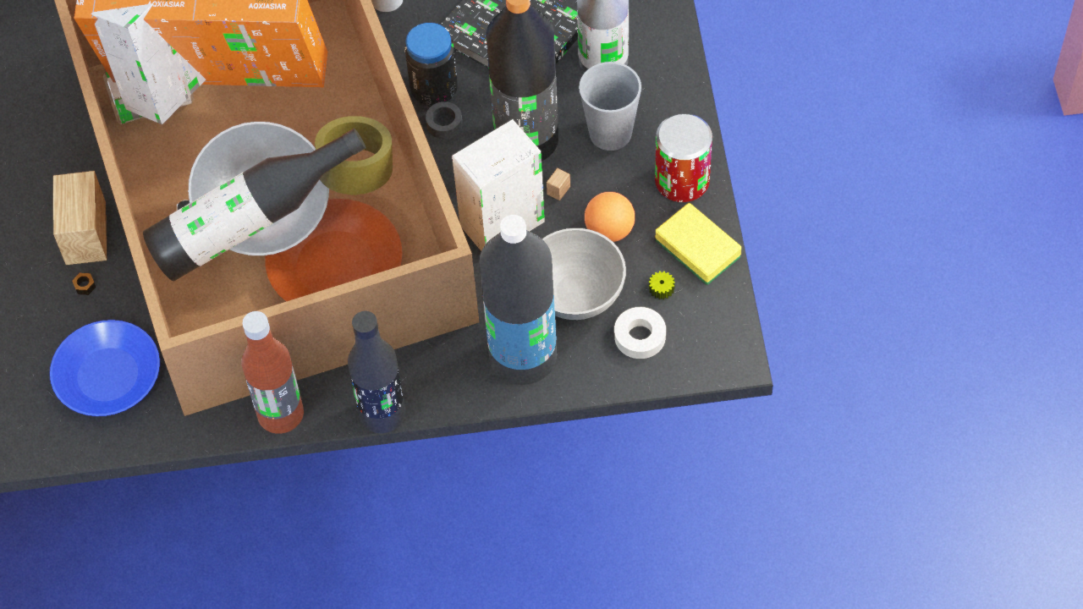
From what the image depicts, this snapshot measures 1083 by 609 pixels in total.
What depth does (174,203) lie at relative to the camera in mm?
3042

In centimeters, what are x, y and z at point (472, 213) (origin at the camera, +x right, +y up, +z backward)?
(-9.0, 11.9, -293.1)

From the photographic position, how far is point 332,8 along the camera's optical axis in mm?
3206

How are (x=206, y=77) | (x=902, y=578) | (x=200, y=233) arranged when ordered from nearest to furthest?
(x=200, y=233), (x=206, y=77), (x=902, y=578)

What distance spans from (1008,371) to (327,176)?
4.573 feet

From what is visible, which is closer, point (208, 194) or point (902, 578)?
point (208, 194)

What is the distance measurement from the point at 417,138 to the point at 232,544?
102.6cm

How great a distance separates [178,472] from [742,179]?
111.2 centimetres

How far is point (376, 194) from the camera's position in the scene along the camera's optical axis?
119.66 inches

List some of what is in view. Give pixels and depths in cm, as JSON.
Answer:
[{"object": "can", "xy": [683, 157], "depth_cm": 292.8}]

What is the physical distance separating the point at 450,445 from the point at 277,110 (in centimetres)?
81.4

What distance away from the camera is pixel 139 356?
2.916 metres

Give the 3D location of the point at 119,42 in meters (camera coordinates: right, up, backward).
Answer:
(-0.544, 0.338, -2.890)

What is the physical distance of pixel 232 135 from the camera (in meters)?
2.964

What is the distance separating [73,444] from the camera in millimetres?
2861

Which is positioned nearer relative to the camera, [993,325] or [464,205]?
[464,205]

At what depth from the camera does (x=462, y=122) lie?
10.155 feet

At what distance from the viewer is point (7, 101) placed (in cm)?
314.3
